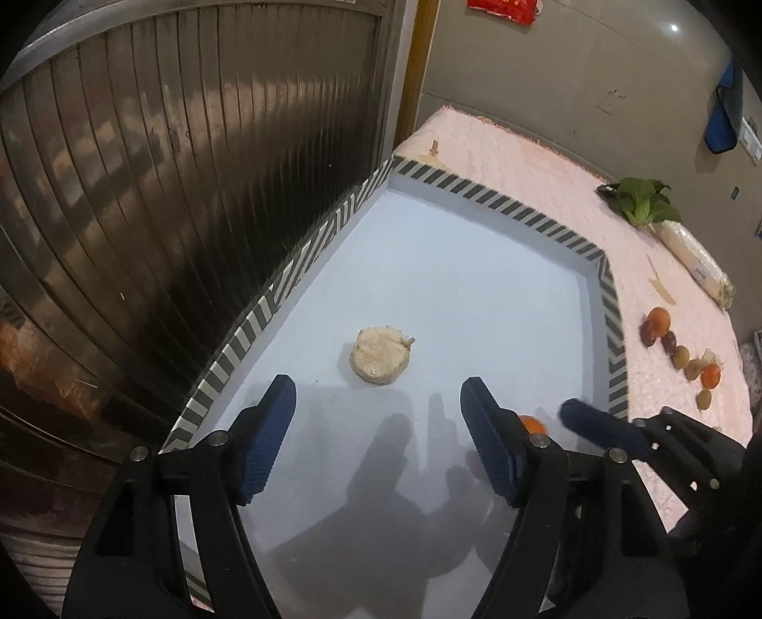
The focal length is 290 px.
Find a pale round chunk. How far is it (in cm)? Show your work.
Location: (379, 355)
Endpoints: (369, 382), (392, 327)
Apparent span = sqrt((392 - 369)**2 + (382 - 327)**2) = 60 px
True span ~ 3.2 cm
Depth = focal length * true span / apparent span = 290 * 3.2 / 60 = 15.5 cm
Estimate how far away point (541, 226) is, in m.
0.230
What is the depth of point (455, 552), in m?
0.108
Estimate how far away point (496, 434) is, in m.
0.081
